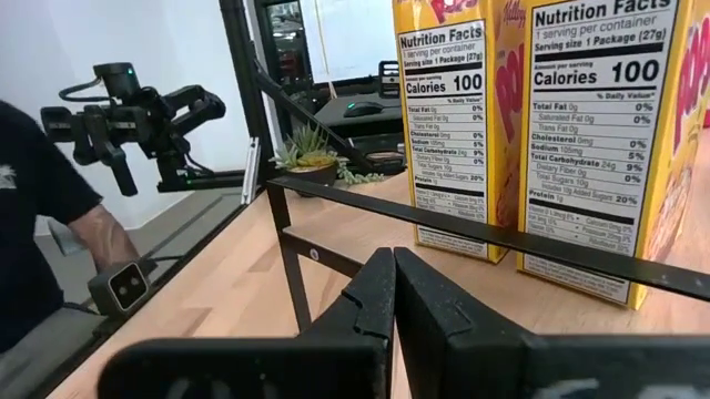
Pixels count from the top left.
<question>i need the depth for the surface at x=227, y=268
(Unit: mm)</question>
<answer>about 486mm</answer>
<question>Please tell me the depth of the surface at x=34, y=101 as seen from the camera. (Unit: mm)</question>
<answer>about 2074mm</answer>
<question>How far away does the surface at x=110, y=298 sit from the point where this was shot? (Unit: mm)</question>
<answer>about 390mm</answer>
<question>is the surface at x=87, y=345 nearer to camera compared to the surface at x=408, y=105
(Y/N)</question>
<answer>N</answer>
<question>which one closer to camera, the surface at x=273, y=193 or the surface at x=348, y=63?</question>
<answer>the surface at x=273, y=193</answer>
